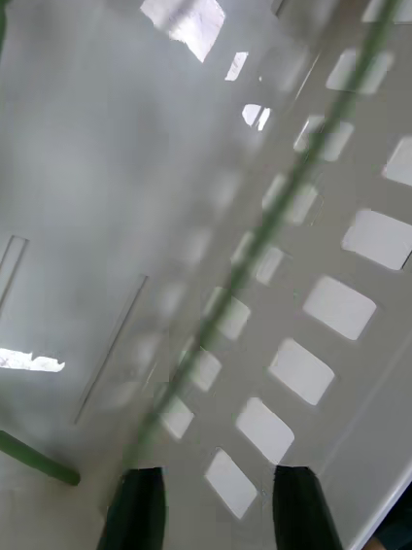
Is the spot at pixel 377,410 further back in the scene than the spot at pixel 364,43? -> Nope
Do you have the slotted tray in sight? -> Yep
